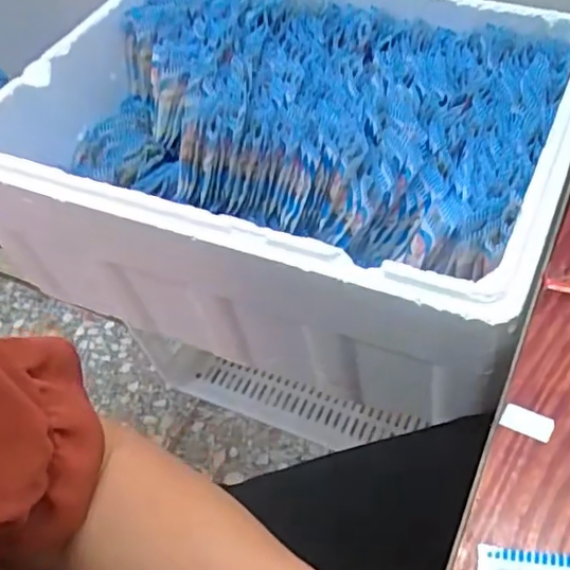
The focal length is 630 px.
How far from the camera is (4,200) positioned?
2.107 ft

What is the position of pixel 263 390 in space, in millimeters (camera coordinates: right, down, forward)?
(-36, 193, 1170)

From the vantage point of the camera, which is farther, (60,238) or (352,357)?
(60,238)

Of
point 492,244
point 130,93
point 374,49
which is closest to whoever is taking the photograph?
point 492,244

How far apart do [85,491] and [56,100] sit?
55.3 cm

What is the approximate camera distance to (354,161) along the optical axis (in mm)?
606

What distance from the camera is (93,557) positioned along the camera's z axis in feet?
1.04

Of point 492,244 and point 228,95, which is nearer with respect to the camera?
point 492,244

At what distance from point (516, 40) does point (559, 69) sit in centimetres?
7.3

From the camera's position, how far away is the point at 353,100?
2.202 feet

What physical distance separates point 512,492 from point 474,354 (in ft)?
0.44

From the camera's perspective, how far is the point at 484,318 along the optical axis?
44.1cm

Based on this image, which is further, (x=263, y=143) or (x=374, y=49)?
(x=374, y=49)

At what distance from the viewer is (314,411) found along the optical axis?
3.641 feet

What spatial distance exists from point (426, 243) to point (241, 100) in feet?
0.92

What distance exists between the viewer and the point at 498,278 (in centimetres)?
44.7

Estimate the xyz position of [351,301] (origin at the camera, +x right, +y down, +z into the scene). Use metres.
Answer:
(0.054, 0.013, 0.501)

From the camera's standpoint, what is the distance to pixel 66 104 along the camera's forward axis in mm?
757

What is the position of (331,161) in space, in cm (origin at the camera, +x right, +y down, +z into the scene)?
(4.7, -12.1, 62.1)

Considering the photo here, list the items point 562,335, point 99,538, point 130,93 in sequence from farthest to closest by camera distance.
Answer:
point 130,93, point 562,335, point 99,538

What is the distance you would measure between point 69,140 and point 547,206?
0.56m

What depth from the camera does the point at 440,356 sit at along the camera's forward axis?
0.50 metres

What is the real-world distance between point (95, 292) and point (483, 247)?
43.8 centimetres
